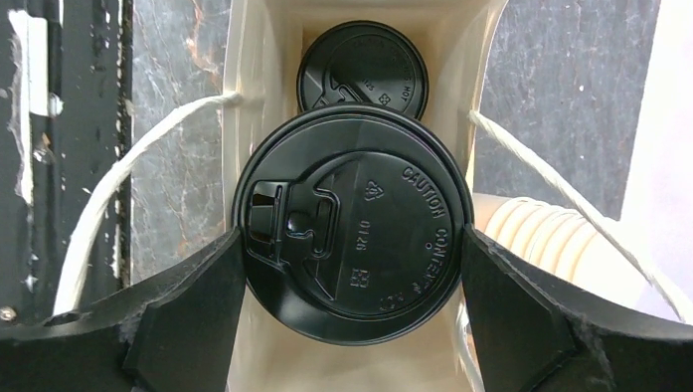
In camera coordinates, the surface at (508, 374) has a depth of 0.102 meters.
The photo places the surface at (574, 73) at a depth of 0.570 meters.
Of the coffee cup at (352, 218) and the surface at (503, 292), the one nearer the lens is the surface at (503, 292).
The surface at (575, 72) appears at a camera distance of 0.571 meters.
The distance between the lens and the surface at (215, 118) is 0.382 meters.
From the lens, the surface at (347, 308) is about 0.149 meters away.
The distance between the camera and the surface at (175, 183) comes out to 0.378 meters.
Measured point to point, the surface at (175, 183) and the coffee cup at (352, 218) are 0.278 meters apart.
